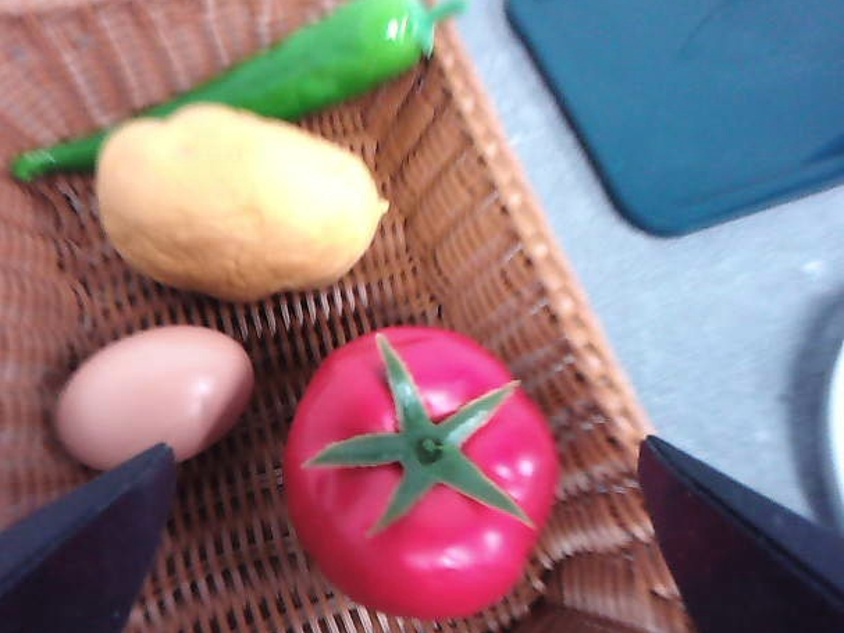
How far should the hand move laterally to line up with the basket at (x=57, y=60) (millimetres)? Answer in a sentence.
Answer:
To be in line with the basket at (x=57, y=60), the fingertips should slide 139 mm to the left.
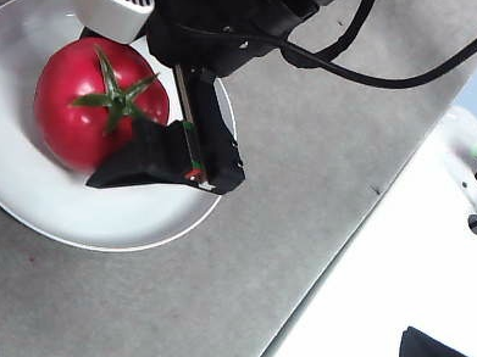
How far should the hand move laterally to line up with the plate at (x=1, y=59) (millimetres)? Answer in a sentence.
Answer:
To be in line with the plate at (x=1, y=59), the fingertips should slide 128 mm to the left.
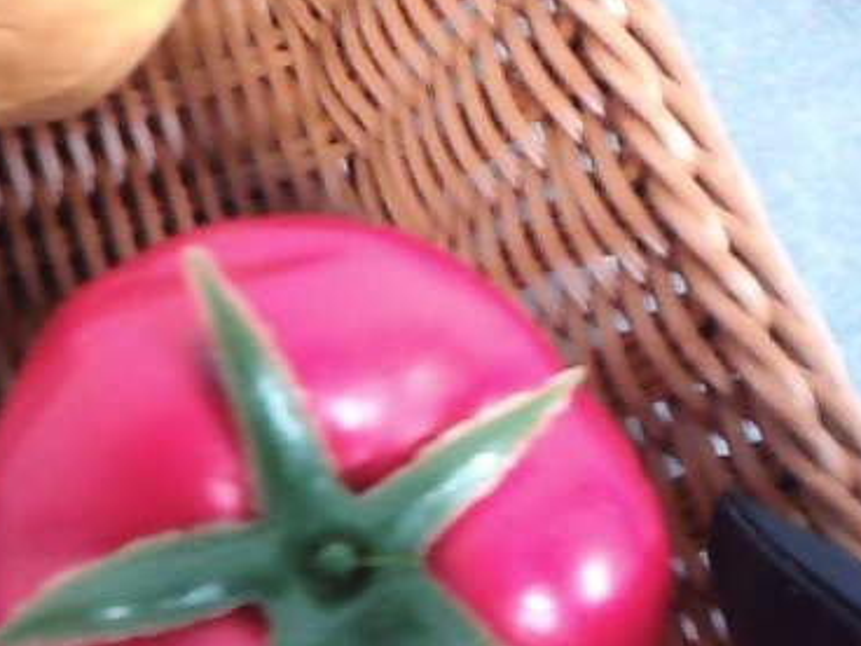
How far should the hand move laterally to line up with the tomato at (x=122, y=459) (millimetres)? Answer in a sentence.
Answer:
To be in line with the tomato at (x=122, y=459), the fingertips should slide 21 mm to the left.
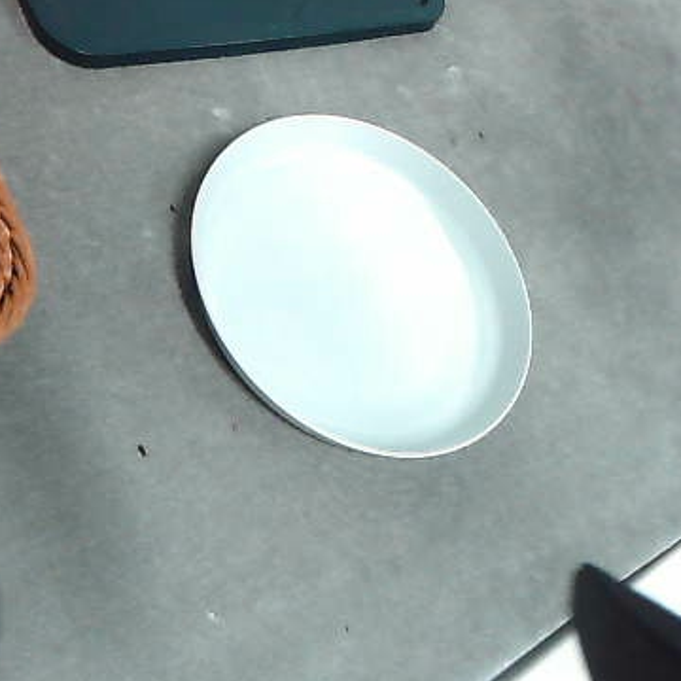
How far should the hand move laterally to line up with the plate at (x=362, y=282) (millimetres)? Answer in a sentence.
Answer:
To be in line with the plate at (x=362, y=282), the fingertips should slide 37 mm to the right.
